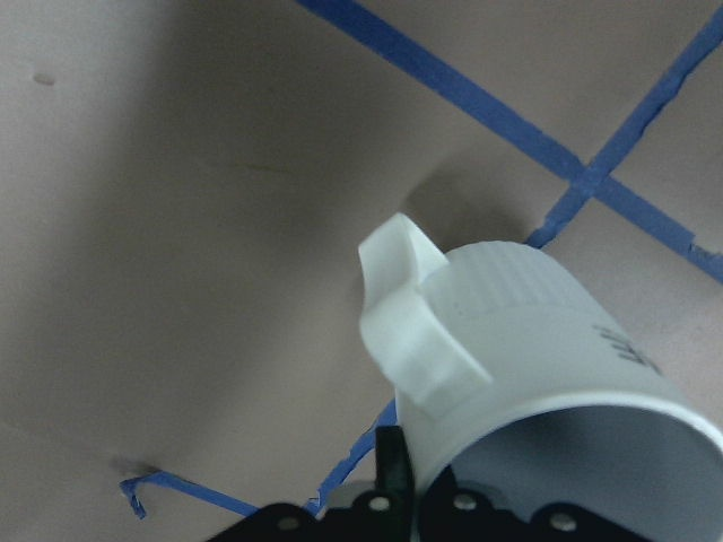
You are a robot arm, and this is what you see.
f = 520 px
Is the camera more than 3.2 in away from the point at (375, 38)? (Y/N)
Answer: Y
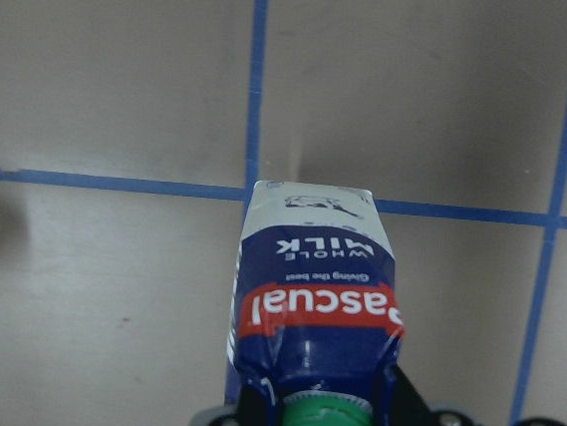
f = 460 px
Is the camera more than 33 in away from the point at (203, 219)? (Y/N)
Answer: N
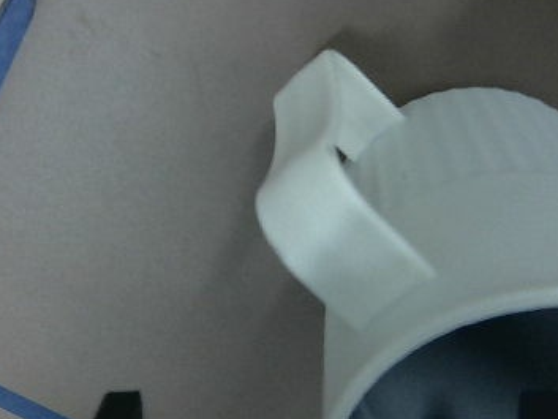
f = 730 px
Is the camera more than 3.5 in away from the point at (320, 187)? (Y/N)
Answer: Y
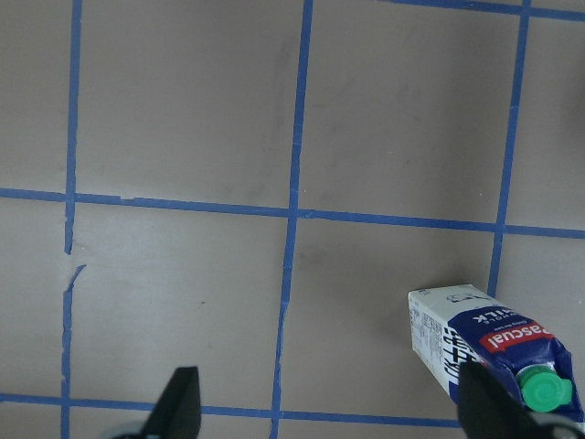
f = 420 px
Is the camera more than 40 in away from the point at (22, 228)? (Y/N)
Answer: N
